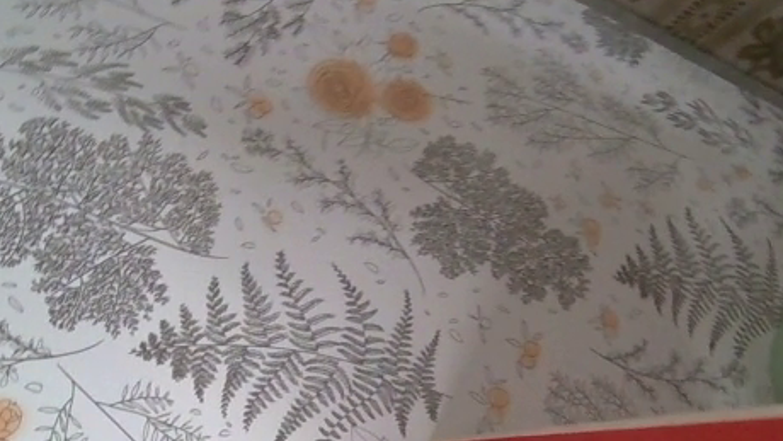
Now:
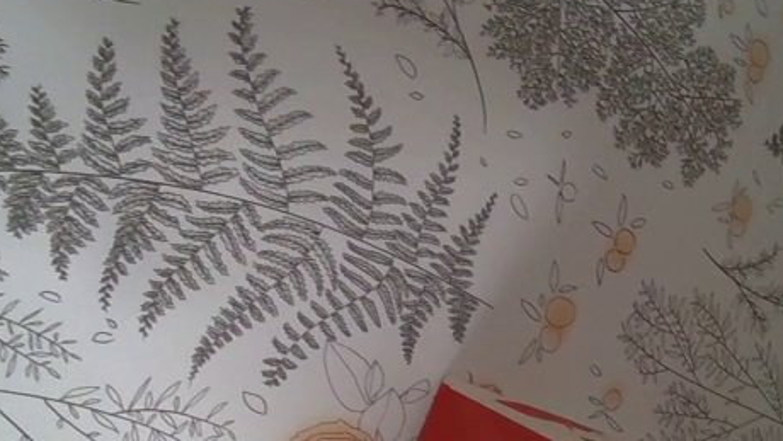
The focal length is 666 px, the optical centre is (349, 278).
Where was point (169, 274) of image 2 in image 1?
[257, 395]
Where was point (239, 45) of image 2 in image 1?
[280, 270]
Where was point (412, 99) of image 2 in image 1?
[378, 284]
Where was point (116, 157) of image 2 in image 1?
[223, 334]
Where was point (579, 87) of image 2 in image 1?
[478, 263]
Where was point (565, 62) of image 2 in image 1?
[466, 250]
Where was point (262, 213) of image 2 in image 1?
[304, 356]
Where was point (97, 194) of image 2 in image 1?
[216, 355]
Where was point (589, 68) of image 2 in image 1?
[481, 252]
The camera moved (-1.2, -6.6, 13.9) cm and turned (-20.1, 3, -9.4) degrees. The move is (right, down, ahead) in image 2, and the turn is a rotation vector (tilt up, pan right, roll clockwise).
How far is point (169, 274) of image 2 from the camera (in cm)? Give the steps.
In image 1: (257, 395)
Lens distortion: small
With the camera's turn undone = (257, 395) rotated by (20.1, -3, 9.4) degrees = (222, 140)
Parallax in y = 140 - 274 = -134 px
Pixels from centre = 140 - 278 = -138 px
Depth = (focal length × move down - pixels from centre × move ahead) / parallax = (666 × (-6.6) - (-138) × 13.9) / (-134) = (-4395.6 - (-1918.2)) / (-134) = -2477.4 / (-134) = 18.5 cm
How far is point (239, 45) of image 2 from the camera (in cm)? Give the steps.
In image 1: (280, 270)
Lens distortion: small
With the camera's turn undone = (280, 270) rotated by (20.1, -3, 9.4) degrees = (261, 10)
Parallax in y = 10 - 45 = -35 px
Pixels from centre = 10 - 278 = -268 px
Depth = (focal length × move down - pixels from centre × move ahead) / parallax = (666 × (-6.6) - (-268) × 13.9) / (-35) = (-4395.6 - (-3725.2)) / (-35) = -670.4 / (-35) = 19.2 cm
